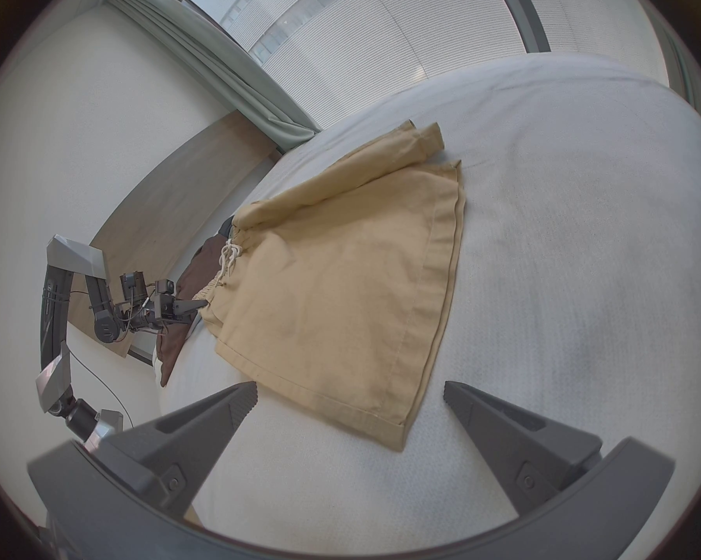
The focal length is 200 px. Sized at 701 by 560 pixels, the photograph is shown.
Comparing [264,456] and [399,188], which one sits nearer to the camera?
[264,456]

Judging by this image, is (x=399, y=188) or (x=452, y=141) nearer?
(x=399, y=188)

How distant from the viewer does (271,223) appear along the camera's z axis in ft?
0.96

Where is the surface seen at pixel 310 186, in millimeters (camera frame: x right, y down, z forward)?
(-50, -116, 235)

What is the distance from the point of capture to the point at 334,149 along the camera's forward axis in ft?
1.71

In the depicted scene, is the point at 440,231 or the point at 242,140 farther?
the point at 242,140

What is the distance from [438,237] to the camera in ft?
0.46

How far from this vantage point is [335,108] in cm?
102.7

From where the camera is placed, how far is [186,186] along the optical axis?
2.604ft

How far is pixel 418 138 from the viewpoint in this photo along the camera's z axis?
170 mm

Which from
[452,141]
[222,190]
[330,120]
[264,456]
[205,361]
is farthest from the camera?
[330,120]

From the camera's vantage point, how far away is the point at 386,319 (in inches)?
5.21

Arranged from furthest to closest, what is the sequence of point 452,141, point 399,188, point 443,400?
point 452,141 > point 399,188 > point 443,400

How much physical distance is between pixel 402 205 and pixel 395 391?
0.15m

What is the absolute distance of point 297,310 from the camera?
6.99 inches

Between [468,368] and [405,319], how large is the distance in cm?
4.8

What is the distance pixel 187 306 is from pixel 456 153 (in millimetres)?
474

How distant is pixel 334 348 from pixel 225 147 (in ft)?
4.48

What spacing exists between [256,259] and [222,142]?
1.21 m

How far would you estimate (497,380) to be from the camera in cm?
7.7

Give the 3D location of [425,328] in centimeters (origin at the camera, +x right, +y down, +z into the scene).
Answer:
(4.5, 2.9, 11.4)

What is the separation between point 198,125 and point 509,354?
5.127ft

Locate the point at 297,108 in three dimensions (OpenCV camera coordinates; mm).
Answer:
(-313, -1019, 958)
